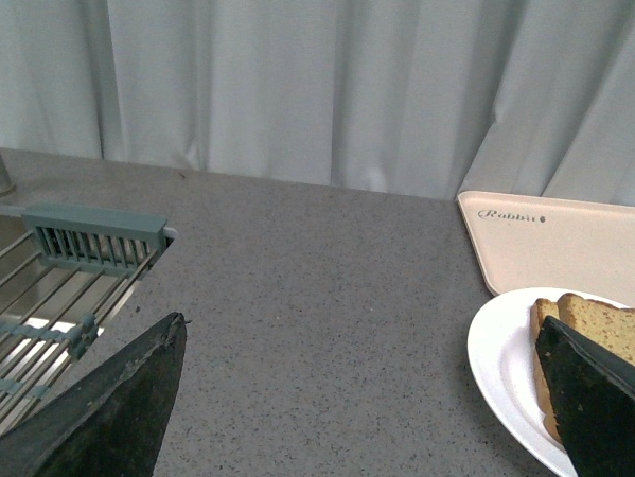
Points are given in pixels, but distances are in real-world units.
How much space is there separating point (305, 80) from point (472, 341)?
426mm

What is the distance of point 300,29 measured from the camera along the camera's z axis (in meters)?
0.57

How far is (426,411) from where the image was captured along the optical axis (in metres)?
0.34

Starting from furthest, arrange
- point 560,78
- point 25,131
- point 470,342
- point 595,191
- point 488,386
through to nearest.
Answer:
point 25,131 > point 595,191 > point 560,78 > point 470,342 > point 488,386

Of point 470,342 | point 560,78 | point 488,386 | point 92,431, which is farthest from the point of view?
point 560,78

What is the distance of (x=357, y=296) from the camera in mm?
461

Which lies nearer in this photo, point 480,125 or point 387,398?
point 387,398

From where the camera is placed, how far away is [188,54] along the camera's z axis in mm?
624

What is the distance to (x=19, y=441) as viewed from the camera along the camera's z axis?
60 millimetres

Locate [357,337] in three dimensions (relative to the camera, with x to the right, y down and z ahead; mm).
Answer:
(39, 96, 406)

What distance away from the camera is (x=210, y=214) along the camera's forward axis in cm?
59.9

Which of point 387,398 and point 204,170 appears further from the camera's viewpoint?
point 204,170

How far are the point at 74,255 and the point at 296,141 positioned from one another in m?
0.35

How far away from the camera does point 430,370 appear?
0.38m

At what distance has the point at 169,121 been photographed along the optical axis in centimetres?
67.7

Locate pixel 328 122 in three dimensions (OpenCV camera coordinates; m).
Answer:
(0.016, -0.173, 0.635)

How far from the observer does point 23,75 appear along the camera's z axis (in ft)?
2.19

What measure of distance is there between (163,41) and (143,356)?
2.106 ft

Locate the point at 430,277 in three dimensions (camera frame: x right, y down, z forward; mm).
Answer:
(134, 46, 499)

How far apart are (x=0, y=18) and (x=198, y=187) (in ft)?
1.19

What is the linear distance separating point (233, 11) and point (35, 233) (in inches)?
15.81

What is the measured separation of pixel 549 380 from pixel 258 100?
0.61 meters
